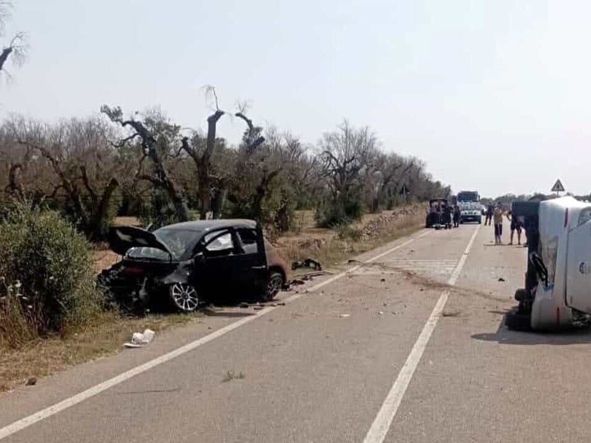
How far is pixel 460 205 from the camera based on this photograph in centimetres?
6652

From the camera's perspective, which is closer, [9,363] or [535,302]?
[9,363]

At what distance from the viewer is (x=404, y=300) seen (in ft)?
54.1

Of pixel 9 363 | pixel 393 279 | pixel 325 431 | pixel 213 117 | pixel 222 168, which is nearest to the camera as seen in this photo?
pixel 325 431

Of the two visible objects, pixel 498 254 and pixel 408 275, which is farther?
pixel 498 254

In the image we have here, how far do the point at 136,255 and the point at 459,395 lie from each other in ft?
26.7

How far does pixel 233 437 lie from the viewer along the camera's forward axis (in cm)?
654

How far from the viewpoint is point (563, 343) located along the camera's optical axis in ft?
36.9

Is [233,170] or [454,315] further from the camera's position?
[233,170]

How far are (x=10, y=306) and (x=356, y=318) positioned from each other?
5732 millimetres

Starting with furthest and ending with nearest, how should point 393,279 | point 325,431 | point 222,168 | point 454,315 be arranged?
point 222,168 > point 393,279 > point 454,315 > point 325,431

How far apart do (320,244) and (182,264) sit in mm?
16651

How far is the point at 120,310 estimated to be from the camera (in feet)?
44.9

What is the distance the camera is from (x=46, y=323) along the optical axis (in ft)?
37.9

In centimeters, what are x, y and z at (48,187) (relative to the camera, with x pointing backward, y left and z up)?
(-3797, 1176, 163)

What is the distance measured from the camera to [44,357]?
1012cm

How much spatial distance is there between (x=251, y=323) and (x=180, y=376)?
13.8ft

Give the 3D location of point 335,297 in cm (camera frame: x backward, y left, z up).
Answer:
(-1695, -86, -162)

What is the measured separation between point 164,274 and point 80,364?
4.15 m

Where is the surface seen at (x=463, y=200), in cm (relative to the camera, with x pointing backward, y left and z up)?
(-7045, -1487, 183)

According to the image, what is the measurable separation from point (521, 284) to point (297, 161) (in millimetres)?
48194

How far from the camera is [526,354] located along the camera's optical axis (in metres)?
10.3

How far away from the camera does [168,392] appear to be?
823cm
